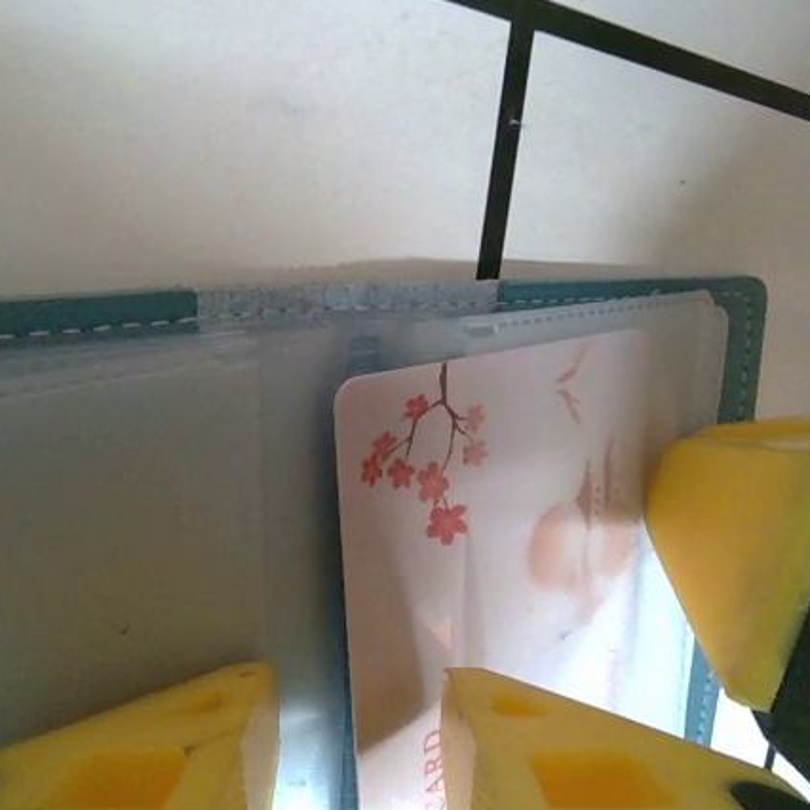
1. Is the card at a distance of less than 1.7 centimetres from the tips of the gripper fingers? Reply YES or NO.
NO
